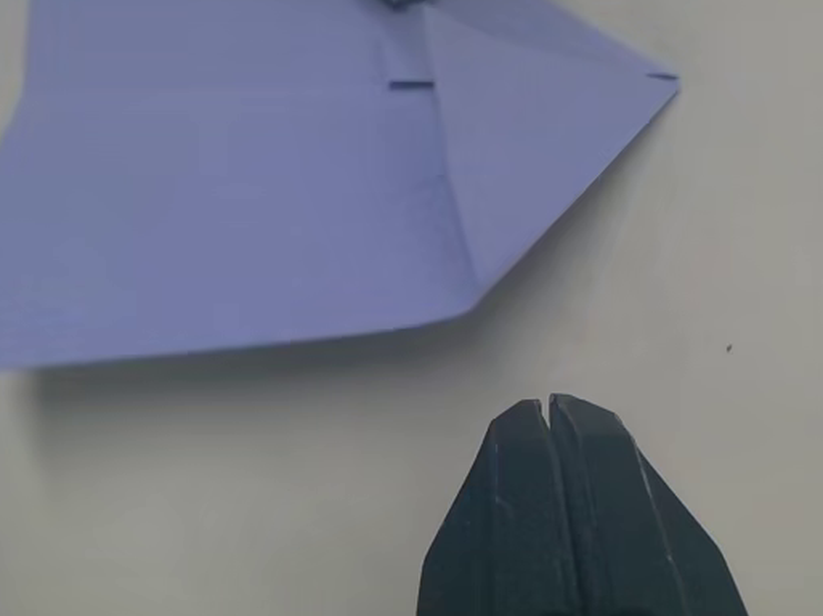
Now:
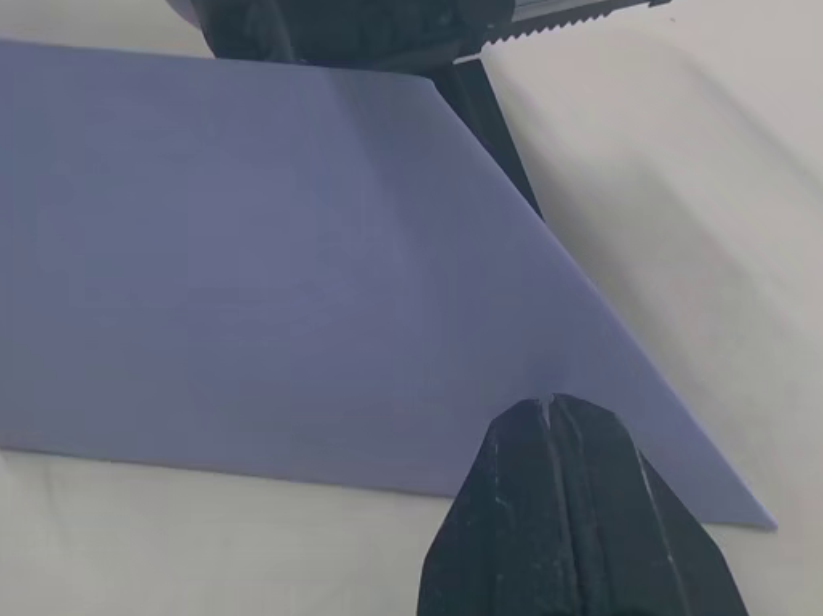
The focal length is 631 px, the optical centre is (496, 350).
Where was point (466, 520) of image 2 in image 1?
on the gripper
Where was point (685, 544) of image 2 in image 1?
on the gripper
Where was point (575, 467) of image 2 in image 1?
on the gripper
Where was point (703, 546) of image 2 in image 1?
on the gripper
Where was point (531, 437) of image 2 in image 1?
on the gripper
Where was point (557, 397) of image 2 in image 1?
on the gripper
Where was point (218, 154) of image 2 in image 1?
out of view
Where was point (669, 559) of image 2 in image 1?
on the gripper
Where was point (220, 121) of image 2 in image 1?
out of view
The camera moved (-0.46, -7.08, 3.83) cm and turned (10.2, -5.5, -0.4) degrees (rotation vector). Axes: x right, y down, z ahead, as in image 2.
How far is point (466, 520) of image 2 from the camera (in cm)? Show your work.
Same point in image 1: it moves with the camera, so can't triangulate
Depth ~ 6.7 cm
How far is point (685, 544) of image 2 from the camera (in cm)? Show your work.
Same point in image 1: it moves with the camera, so can't triangulate
Depth ~ 6.4 cm
